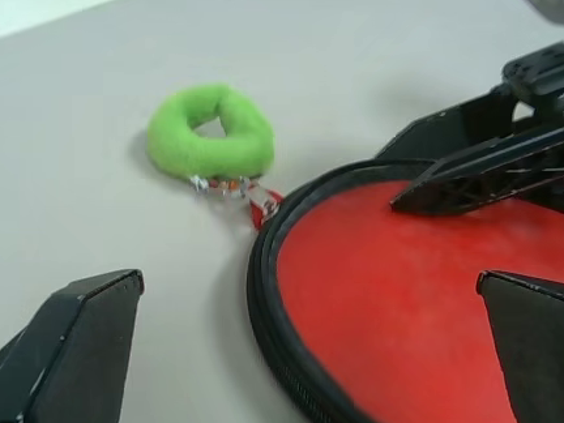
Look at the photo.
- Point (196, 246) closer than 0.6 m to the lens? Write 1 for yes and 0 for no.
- 1
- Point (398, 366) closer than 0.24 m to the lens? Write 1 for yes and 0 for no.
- 1
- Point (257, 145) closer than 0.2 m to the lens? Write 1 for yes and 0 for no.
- 0
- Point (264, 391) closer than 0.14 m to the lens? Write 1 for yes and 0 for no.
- 0
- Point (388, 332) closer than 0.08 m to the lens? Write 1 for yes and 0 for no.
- 0
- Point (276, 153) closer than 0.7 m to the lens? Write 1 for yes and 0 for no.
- 1
